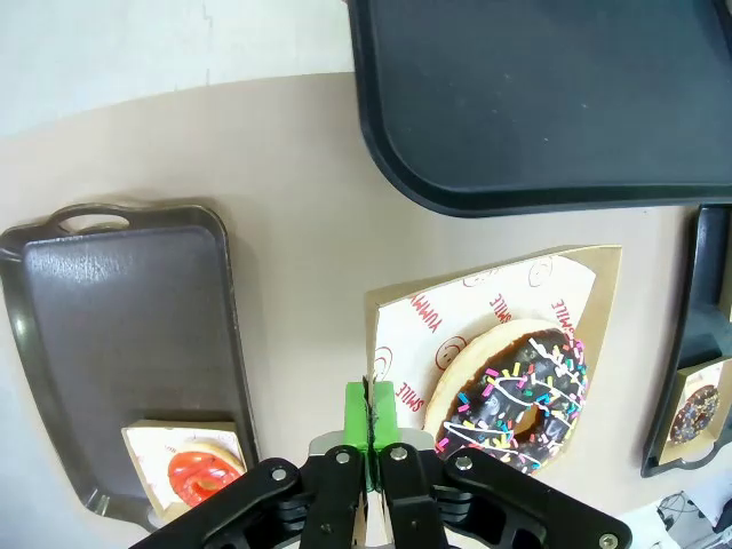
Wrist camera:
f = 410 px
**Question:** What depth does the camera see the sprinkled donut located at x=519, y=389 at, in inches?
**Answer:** That's 6.3 inches.

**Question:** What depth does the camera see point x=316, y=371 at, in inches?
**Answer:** That's 15.4 inches.

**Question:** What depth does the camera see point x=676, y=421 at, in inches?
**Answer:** That's 15.6 inches.

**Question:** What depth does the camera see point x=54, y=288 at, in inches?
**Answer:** That's 14.0 inches.

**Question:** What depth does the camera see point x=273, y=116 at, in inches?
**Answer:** That's 13.0 inches.

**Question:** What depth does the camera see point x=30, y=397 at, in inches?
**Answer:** That's 15.4 inches.

